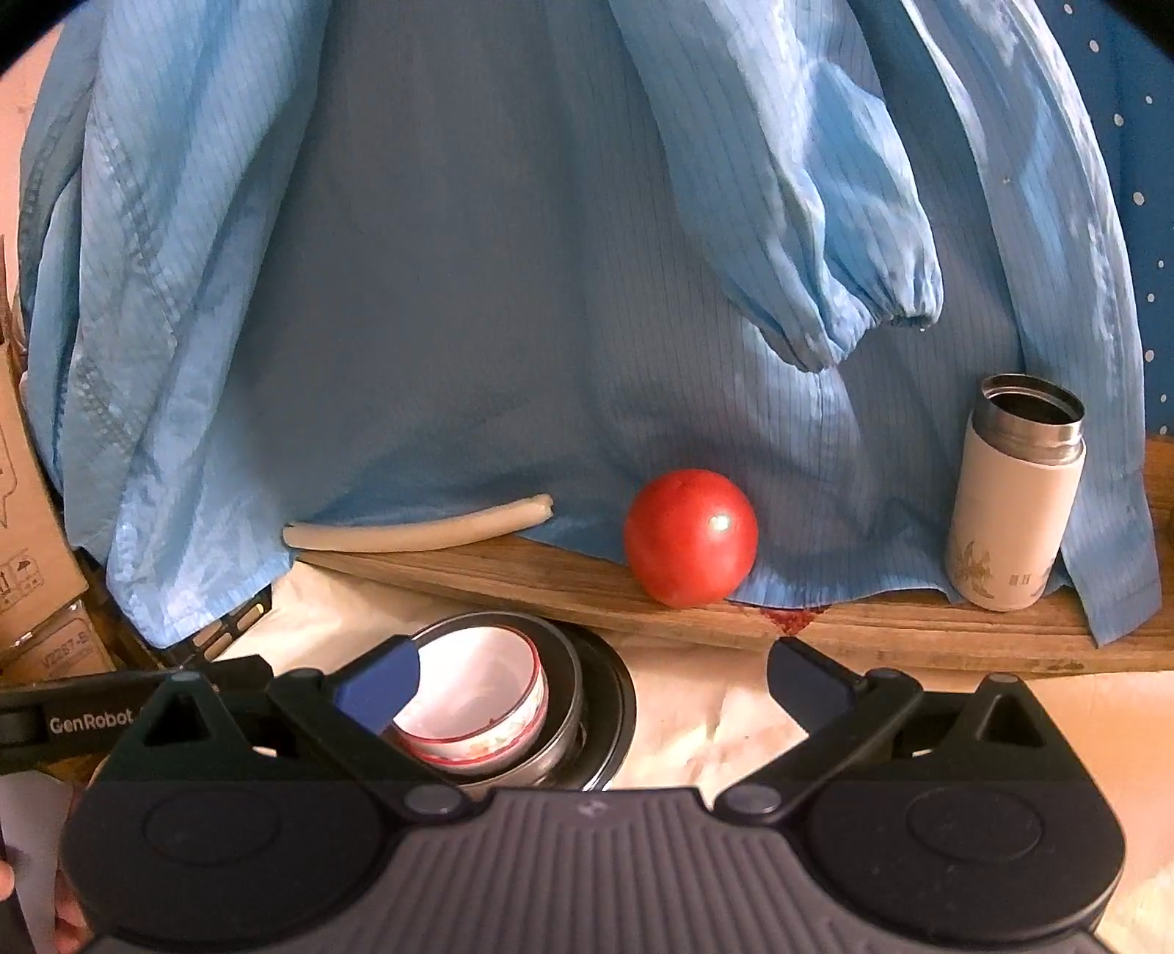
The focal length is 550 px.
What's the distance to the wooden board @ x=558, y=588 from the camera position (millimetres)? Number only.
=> 313
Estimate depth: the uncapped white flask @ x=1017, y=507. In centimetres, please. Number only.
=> 18.9
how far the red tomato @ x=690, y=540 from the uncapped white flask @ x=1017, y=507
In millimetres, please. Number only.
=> 157
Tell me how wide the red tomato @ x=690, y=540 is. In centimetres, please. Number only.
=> 6.8
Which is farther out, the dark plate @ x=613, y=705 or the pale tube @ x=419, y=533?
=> pale tube
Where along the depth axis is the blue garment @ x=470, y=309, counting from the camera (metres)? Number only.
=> 0.302
